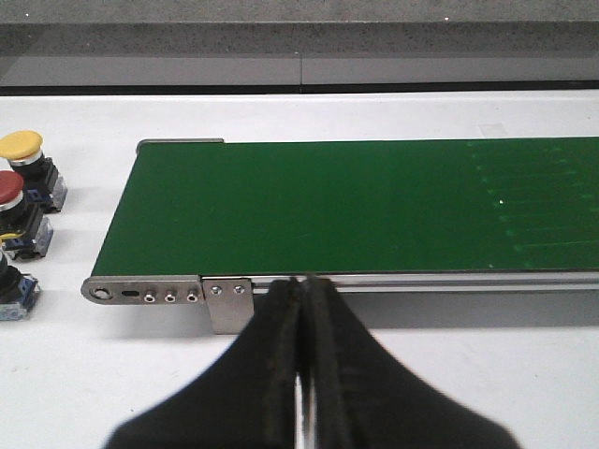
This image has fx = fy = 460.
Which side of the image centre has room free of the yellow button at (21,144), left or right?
Right
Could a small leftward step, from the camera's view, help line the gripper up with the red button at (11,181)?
Yes
